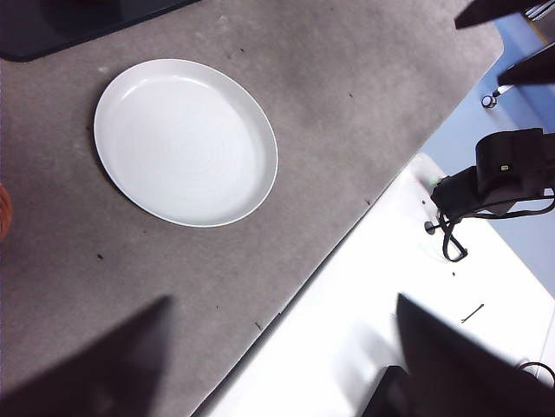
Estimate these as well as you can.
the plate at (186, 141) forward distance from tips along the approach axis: 31 cm
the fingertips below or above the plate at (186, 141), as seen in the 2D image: below
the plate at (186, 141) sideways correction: 10 cm to the left
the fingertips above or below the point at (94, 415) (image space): above
